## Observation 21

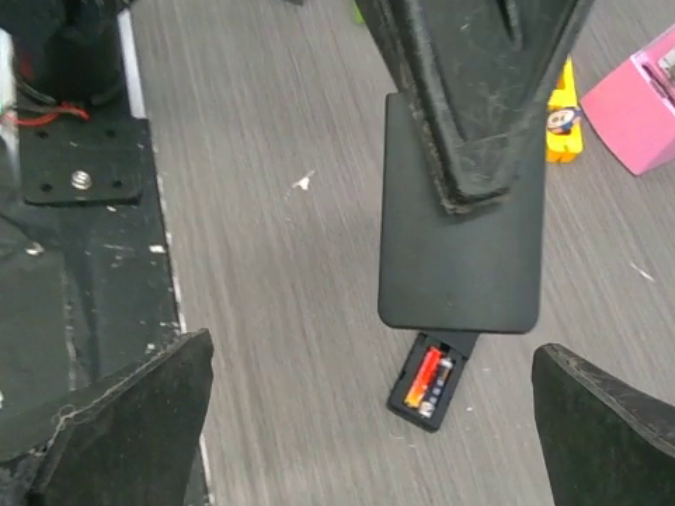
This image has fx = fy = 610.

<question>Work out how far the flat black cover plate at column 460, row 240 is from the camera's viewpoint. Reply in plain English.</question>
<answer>From where the picture was taken, the flat black cover plate at column 460, row 240 is about 138 mm away.</answer>
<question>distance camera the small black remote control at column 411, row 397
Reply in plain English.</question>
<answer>The depth of the small black remote control at column 411, row 397 is 381 mm.</answer>
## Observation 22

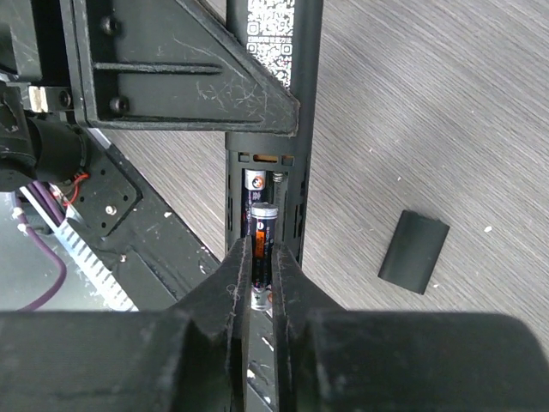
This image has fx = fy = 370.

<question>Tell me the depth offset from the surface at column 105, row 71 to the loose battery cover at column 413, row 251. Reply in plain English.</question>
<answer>Along the optical axis, the loose battery cover at column 413, row 251 is offset behind the surface at column 105, row 71 by 166 mm.</answer>
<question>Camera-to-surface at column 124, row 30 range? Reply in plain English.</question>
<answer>Measured from the camera, the surface at column 124, row 30 is 146 mm away.</answer>
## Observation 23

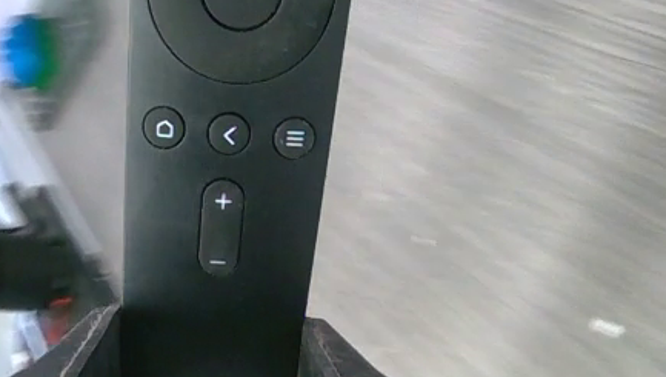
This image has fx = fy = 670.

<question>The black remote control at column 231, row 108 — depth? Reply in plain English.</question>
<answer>The image puts the black remote control at column 231, row 108 at a depth of 120 mm.</answer>
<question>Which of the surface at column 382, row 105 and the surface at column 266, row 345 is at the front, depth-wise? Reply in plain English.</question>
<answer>The nearer to the camera, of the surface at column 382, row 105 and the surface at column 266, row 345, is the surface at column 266, row 345.</answer>
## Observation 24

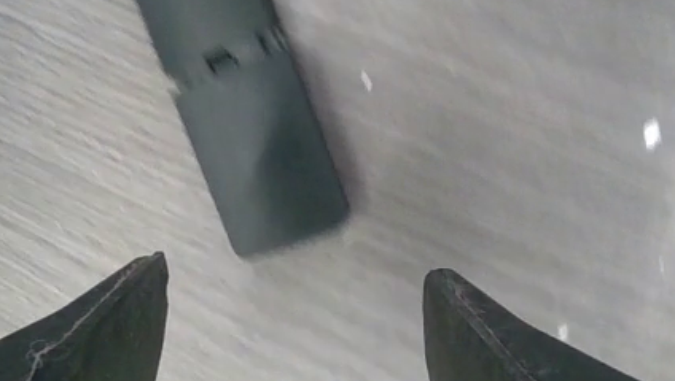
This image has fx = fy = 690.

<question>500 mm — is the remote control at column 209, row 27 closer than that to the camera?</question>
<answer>yep</answer>
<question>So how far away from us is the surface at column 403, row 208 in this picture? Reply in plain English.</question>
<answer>The surface at column 403, row 208 appears at a camera distance of 212 mm.</answer>
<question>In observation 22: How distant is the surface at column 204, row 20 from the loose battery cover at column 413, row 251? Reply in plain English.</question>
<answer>The loose battery cover at column 413, row 251 and the surface at column 204, row 20 are 247 mm apart.</answer>
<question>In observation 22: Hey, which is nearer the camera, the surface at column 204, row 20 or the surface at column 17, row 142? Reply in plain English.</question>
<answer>Of the surface at column 204, row 20 and the surface at column 17, row 142, the lower depth value goes to the surface at column 204, row 20.</answer>
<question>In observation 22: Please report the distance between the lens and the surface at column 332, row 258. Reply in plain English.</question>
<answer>The surface at column 332, row 258 is at a depth of 336 mm.</answer>
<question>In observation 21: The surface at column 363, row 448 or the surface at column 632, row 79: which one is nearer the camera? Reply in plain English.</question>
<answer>Of the surface at column 363, row 448 and the surface at column 632, row 79, the camera is closer to the surface at column 363, row 448.</answer>
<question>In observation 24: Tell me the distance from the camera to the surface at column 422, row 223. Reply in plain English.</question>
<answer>The depth of the surface at column 422, row 223 is 212 mm.</answer>
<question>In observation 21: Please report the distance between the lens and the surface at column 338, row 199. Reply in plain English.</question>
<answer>The image puts the surface at column 338, row 199 at a depth of 449 mm.</answer>
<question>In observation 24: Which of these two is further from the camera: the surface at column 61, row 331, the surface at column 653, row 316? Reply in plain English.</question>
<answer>Between the surface at column 61, row 331 and the surface at column 653, row 316, the one lying at greater depth is the surface at column 653, row 316.</answer>
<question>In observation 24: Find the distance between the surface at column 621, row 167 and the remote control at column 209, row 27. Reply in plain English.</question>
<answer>Measured in 3D, the distance from the surface at column 621, row 167 to the remote control at column 209, row 27 is 125 mm.</answer>
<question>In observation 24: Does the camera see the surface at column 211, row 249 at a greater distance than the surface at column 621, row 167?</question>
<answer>yep</answer>
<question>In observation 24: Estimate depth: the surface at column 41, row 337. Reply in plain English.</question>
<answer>The camera sees the surface at column 41, row 337 at a depth of 97 mm.</answer>
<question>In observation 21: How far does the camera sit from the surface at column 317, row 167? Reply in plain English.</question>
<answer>Relative to the camera, the surface at column 317, row 167 sits at a depth of 457 mm.</answer>
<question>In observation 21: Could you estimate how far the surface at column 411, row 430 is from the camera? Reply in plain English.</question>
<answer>The surface at column 411, row 430 appears at a camera distance of 379 mm.</answer>
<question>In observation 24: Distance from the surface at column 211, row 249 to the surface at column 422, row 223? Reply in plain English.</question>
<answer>Measured in 3D, the distance from the surface at column 422, row 223 to the surface at column 211, row 249 is 71 mm.</answer>
